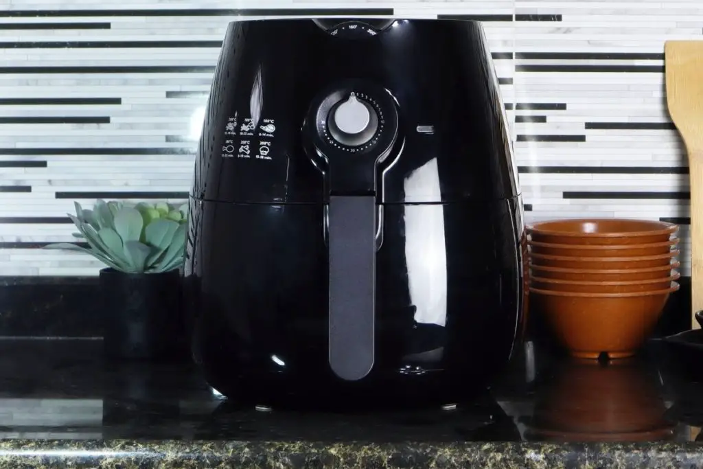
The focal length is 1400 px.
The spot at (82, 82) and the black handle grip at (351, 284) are 531 millimeters apart.
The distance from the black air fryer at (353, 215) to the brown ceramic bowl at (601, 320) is 365 millimeters.
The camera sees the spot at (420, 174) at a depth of 1111 millimeters.
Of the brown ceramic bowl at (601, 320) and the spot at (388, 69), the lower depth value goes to the spot at (388, 69).
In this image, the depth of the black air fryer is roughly 1093 millimeters.
